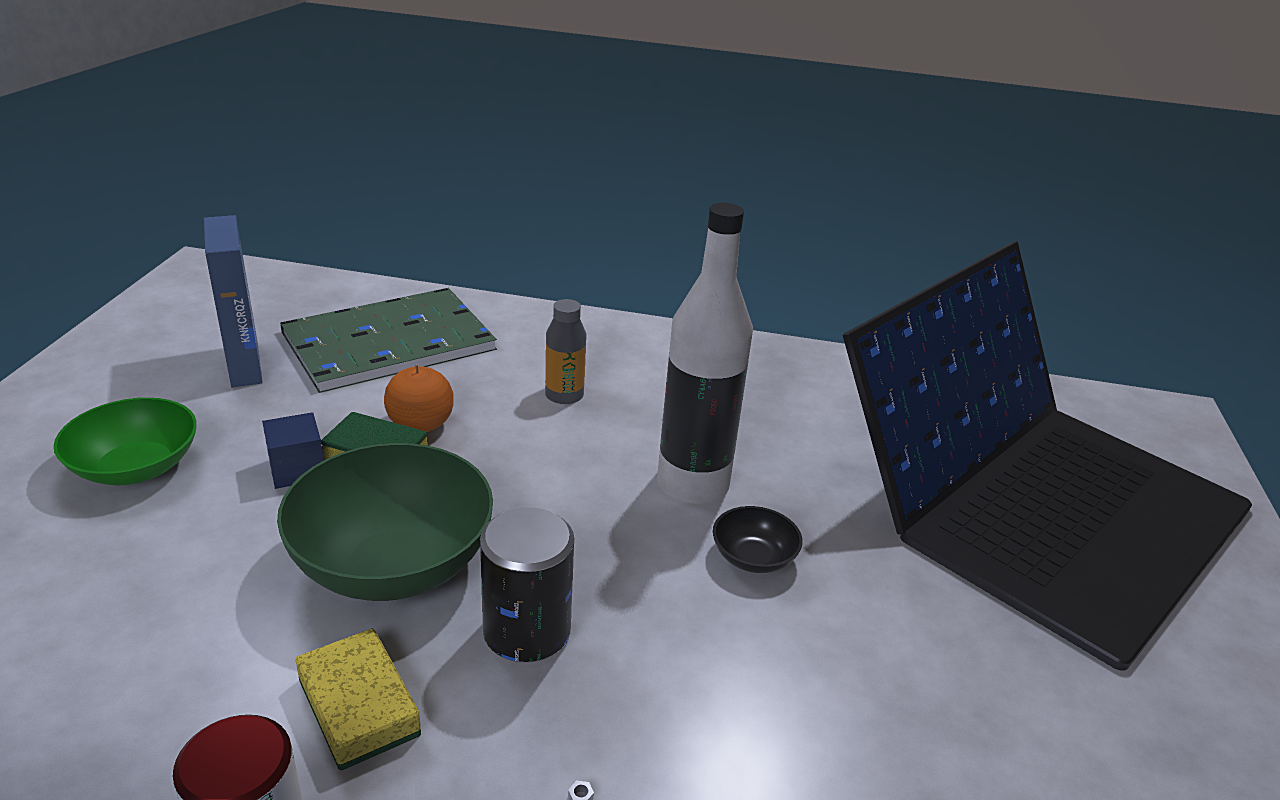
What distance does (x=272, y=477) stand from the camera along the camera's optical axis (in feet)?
3.25

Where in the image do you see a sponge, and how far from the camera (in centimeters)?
[358,698], 74.1 centimeters

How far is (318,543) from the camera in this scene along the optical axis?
890 millimetres

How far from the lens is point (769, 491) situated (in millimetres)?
1024

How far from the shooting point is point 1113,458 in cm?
109.2

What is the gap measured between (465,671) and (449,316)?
22.13 inches

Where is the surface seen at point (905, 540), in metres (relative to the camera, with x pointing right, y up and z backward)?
(0.259, -0.137, -0.967)

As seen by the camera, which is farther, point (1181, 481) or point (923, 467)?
point (1181, 481)

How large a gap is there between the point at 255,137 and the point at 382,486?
10.089 feet

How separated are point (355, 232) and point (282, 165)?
618mm

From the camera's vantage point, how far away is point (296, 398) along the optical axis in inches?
43.53

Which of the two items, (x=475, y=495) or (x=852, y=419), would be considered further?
(x=852, y=419)

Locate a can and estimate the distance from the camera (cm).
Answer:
(526, 583), 76.1 cm

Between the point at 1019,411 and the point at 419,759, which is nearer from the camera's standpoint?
the point at 419,759

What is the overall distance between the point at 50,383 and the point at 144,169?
2520mm

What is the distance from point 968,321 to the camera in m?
1.06

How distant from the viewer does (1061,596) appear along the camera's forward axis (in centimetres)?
90.6

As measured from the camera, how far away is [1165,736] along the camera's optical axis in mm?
796

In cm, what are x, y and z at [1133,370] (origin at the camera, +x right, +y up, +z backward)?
(130.4, 7.8, -261.9)
